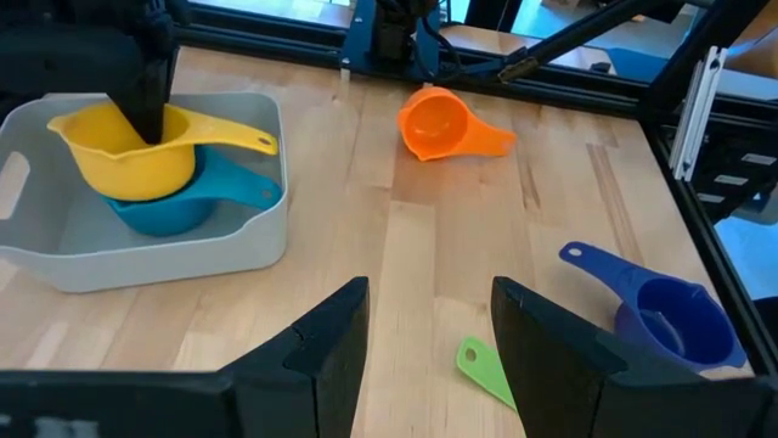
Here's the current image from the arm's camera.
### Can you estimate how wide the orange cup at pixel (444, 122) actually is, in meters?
It measures about 0.063m.

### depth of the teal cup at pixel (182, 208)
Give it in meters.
Estimated at 0.316m.

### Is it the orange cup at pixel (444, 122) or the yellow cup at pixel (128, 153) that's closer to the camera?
Should be the yellow cup.

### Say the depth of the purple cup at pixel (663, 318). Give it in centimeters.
Around 34.2cm.

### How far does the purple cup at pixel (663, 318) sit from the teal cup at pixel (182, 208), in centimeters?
Straight line: 41.8cm.

